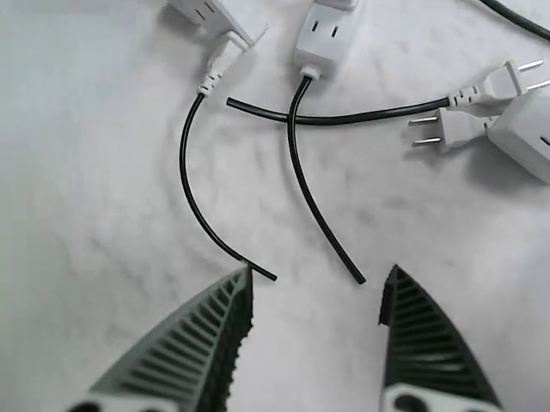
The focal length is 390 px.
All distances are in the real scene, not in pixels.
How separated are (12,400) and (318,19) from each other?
28.2 cm

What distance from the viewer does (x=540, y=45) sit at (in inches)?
8.97

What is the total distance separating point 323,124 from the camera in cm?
23.0

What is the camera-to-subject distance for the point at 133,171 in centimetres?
24.1

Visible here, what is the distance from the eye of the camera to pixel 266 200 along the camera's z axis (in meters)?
0.228

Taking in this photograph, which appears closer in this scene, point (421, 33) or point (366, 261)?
point (366, 261)

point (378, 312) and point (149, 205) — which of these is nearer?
point (378, 312)

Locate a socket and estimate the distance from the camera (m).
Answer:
(324, 30), 0.223 m

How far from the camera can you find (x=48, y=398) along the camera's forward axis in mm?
220

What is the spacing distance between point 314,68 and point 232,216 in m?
0.099

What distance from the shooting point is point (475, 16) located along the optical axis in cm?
23.6

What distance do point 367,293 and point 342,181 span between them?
6.4cm

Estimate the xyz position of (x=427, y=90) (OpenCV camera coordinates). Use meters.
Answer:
(0.090, -0.068, 0.230)

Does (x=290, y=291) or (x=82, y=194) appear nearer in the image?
(x=290, y=291)

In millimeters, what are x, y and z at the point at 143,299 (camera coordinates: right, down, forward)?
(-76, 54, 225)

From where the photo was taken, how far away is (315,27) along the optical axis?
22.4cm

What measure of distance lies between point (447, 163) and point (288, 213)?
94 millimetres

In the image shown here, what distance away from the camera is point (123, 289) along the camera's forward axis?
0.227 meters

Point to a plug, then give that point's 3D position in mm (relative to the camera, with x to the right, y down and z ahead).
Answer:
(226, 53), at (-28, -87, 220)
